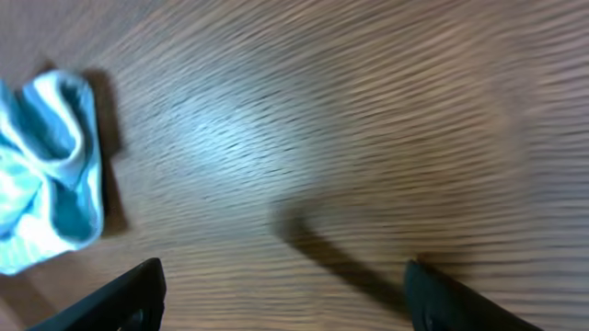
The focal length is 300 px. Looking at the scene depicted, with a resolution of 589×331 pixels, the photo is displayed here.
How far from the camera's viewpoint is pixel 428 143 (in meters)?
0.09

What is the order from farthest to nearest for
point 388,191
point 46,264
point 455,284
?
point 46,264 > point 388,191 > point 455,284

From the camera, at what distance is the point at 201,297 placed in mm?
147

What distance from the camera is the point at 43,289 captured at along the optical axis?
0.753 ft

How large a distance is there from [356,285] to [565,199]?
6.6 centimetres

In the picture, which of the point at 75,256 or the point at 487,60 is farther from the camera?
the point at 75,256

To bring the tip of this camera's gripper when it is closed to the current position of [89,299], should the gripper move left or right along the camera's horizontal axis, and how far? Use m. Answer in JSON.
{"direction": "left", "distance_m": 0.045}

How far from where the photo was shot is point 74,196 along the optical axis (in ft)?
0.52

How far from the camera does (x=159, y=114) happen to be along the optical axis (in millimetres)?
131

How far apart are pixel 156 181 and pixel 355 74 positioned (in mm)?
105

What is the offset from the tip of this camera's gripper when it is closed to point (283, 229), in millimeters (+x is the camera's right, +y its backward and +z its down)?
(-3, -21, -10)

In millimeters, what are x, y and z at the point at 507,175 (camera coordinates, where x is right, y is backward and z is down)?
(58, -79, 3)

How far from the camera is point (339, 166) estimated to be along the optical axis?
0.10 m

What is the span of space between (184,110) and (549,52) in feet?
0.39

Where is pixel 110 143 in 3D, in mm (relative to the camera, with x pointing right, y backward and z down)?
(-92, -151, -11)

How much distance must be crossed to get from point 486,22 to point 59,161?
182mm

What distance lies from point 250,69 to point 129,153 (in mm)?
82

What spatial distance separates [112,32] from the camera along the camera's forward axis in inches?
5.22

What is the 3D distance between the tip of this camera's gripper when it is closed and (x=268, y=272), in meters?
0.03

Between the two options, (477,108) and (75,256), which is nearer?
(477,108)

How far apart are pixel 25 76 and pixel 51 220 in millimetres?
88

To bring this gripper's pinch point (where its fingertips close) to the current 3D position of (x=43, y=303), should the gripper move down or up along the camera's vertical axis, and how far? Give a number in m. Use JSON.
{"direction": "down", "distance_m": 0.076}

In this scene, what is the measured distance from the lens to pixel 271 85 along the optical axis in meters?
0.10

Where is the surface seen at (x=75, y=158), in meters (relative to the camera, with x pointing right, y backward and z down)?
(-0.107, -0.146, -0.003)

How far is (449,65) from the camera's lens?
3.13 inches

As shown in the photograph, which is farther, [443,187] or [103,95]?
[103,95]

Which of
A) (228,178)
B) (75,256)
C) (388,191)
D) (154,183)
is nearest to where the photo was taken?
(388,191)
